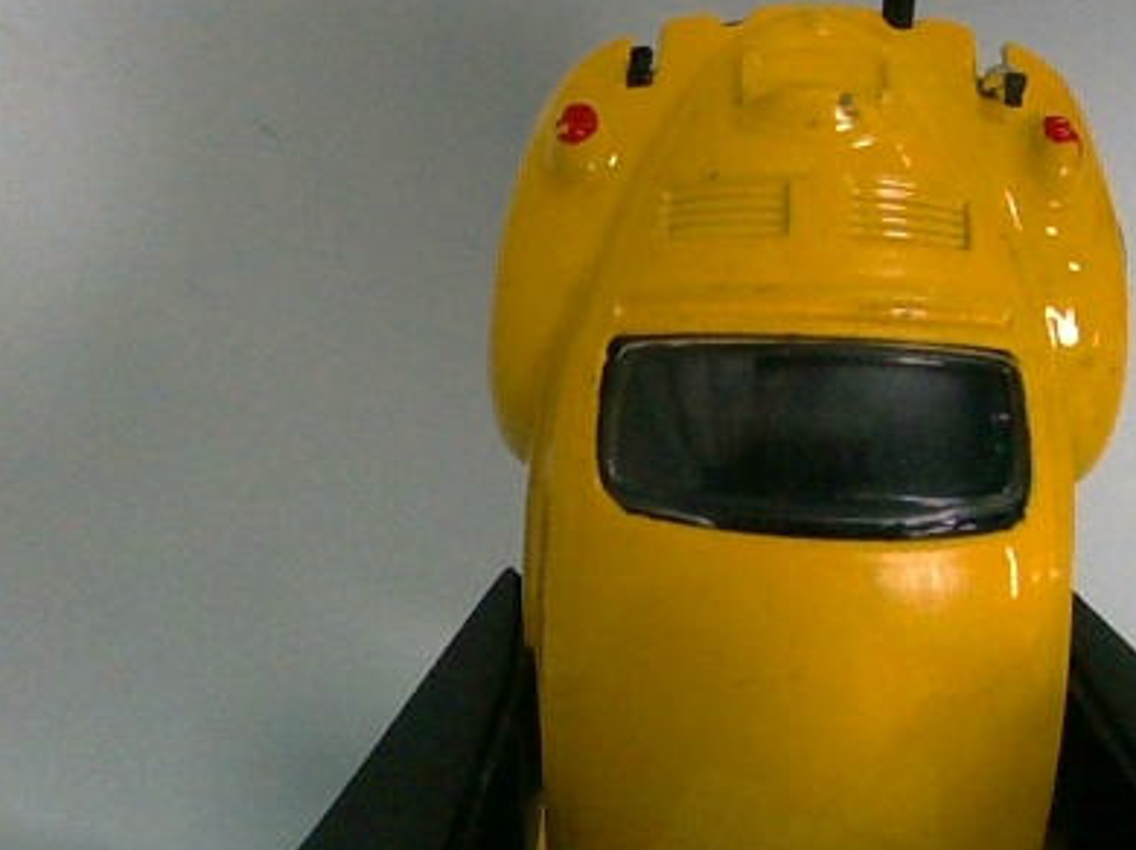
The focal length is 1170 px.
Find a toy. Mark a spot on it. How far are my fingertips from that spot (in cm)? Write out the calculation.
Where the fingertips would meet: at (750, 582), depth ≈ 10.2 cm
Toy: at (814, 304), depth ≈ 7.4 cm
Ahead = object depth − fingertip depth = 7.4 − 10.2 = -2.8 cm
Right of the fingertips ≈ 0.2 cm
Down from the fingertips ≈ -2.3 cm
Distance = √(ahead² + right² + down²) = √((-2.8)² + 0.2² + (-2.3)²) = 3.6 cm
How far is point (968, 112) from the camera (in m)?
0.084
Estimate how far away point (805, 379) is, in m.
0.074
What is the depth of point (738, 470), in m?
0.074
